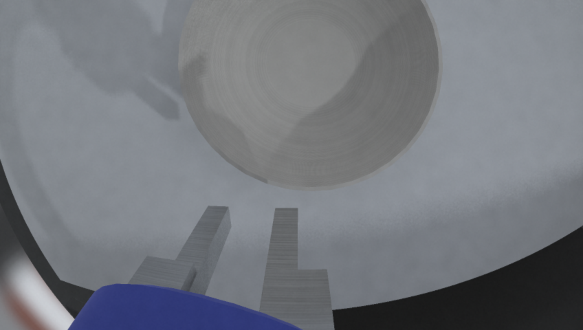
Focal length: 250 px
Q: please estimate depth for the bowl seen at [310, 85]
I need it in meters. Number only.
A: 0.183
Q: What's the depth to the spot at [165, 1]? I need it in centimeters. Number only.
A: 16.6
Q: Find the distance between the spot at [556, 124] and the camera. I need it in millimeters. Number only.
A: 167
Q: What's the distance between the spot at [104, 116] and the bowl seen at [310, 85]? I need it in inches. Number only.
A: 8.6
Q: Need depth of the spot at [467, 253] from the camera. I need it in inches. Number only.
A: 9.3
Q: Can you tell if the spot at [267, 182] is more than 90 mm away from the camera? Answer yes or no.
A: Yes
